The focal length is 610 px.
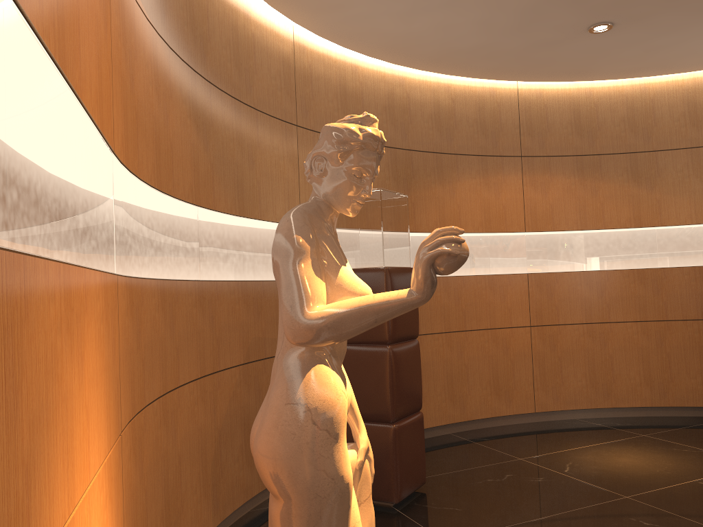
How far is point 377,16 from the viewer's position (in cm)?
437

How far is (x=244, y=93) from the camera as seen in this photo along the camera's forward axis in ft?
12.9

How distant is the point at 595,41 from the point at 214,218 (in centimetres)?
352

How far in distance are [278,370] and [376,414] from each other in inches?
97.3

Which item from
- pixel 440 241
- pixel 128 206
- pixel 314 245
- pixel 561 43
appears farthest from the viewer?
pixel 561 43

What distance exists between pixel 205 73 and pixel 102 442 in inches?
95.8

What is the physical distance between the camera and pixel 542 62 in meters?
5.42

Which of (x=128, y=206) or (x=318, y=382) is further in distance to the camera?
(x=128, y=206)

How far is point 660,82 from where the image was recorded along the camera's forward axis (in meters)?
5.99

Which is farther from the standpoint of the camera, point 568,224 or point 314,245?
point 568,224

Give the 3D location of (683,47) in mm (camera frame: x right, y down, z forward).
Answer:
(2837, -1845, 5203)

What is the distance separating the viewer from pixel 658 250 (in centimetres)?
595

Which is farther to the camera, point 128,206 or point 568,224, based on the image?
point 568,224

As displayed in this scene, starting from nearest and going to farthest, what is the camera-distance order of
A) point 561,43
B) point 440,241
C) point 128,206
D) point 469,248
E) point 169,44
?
point 440,241 < point 128,206 < point 169,44 < point 561,43 < point 469,248

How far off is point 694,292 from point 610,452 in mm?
2054

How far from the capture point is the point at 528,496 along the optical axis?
388 cm

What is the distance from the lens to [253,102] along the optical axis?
4.05 m

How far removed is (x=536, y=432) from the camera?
5.51m

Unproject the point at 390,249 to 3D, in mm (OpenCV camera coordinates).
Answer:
(255, -91, 3929)

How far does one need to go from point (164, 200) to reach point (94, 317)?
1.37 metres

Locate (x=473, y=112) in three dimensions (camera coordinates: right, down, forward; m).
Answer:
(1.17, -1.45, 5.85)

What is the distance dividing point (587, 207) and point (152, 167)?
15.2ft

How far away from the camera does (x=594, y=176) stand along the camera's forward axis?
6.04 m
